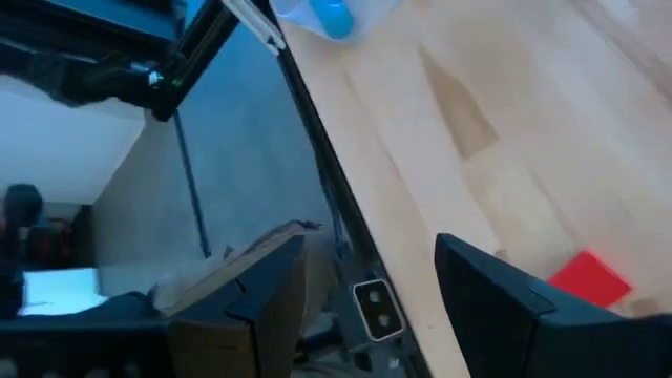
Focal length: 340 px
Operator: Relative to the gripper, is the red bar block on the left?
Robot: No
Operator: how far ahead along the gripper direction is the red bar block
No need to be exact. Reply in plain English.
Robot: Ignoring sideways offset, the red bar block is ahead of the fingertips along the gripper's axis by 7 cm.
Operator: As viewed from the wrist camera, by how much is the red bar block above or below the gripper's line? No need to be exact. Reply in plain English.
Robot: In the wrist camera image, the vertical offset of the red bar block from the gripper's pointing line is 6 cm down.
